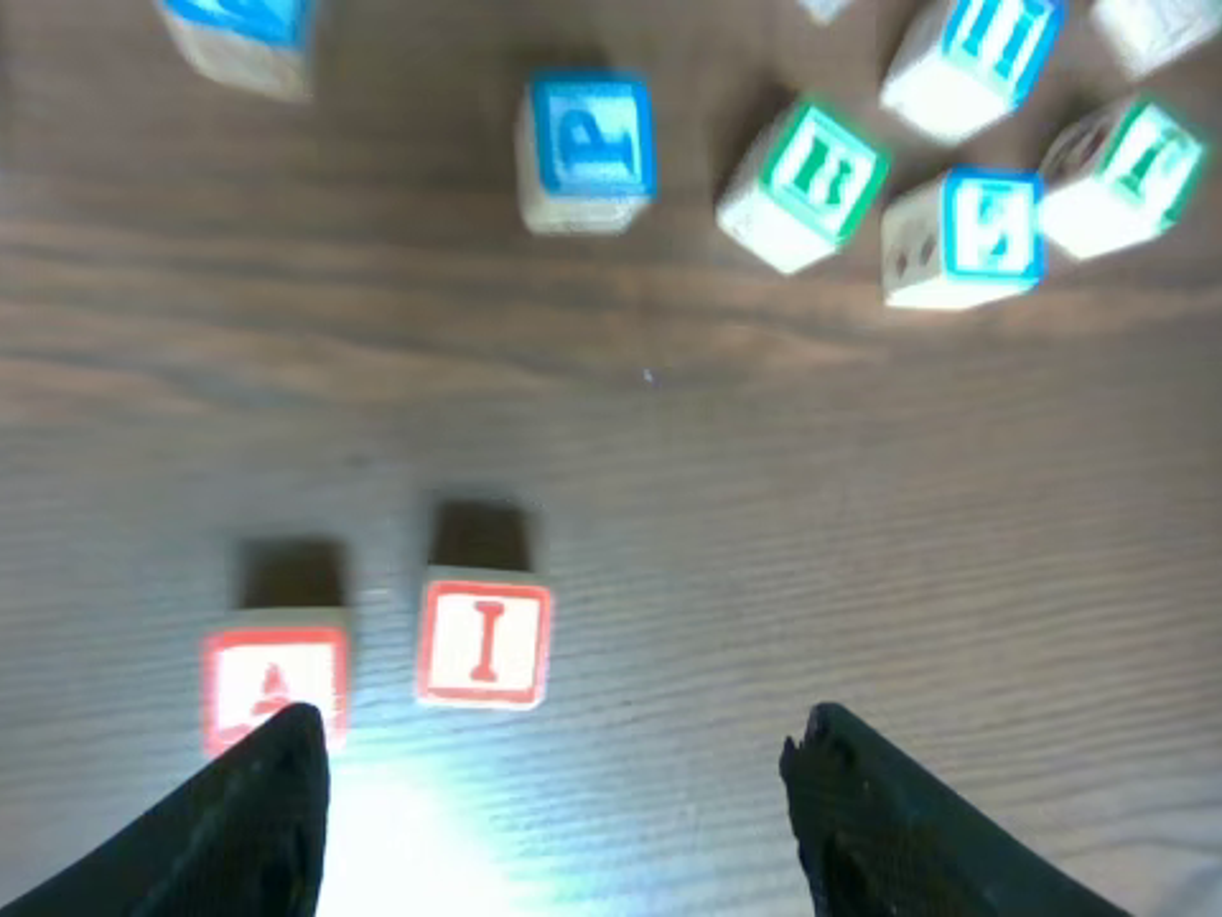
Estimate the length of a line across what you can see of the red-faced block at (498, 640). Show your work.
Actual size ≈ 3.1 cm
Endpoints: (421, 634), (548, 645)
Size in the image = √((548 − 421)² + (645 − 634)²) = 127 px
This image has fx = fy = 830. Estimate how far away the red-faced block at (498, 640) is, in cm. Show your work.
Depth = focal length × actual size / size in the image = 830 × 3.1 / 127 = 20.3 cm
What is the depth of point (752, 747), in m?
0.25
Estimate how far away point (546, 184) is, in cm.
20.4
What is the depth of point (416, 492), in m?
0.23
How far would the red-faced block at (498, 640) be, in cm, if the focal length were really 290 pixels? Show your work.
Depth = focal length × actual size / size in the image = 290 × 3.1 / 127 = 7.1 cm
